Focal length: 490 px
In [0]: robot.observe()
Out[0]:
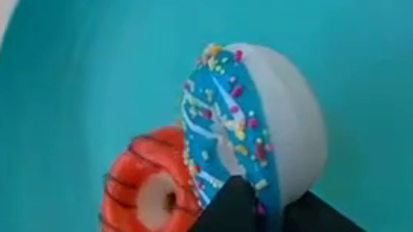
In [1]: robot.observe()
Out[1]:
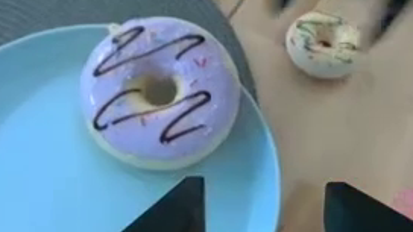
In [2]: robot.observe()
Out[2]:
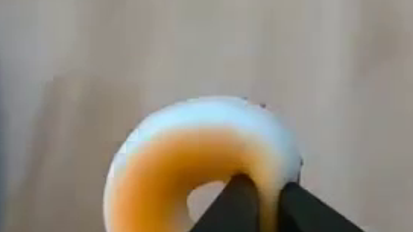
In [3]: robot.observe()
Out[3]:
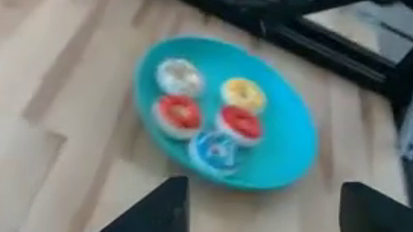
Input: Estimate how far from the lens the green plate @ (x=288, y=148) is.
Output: 52.0 cm.
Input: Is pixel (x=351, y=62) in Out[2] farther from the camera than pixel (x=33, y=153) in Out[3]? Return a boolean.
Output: False
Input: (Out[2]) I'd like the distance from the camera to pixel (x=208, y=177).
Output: 11.5 cm.
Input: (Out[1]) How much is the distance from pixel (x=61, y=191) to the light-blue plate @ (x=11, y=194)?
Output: 2.6 cm.
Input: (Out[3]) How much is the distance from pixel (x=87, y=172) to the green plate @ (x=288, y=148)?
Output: 21.3 cm.
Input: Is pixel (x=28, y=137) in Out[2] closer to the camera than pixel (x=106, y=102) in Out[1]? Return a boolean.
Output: True
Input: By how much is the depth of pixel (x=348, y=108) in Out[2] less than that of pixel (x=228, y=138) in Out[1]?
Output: 5.8 cm.
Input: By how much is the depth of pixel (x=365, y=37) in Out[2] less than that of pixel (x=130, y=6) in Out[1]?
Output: 10.2 cm.
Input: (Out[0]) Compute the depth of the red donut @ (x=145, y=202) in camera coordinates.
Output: 14.1 cm.
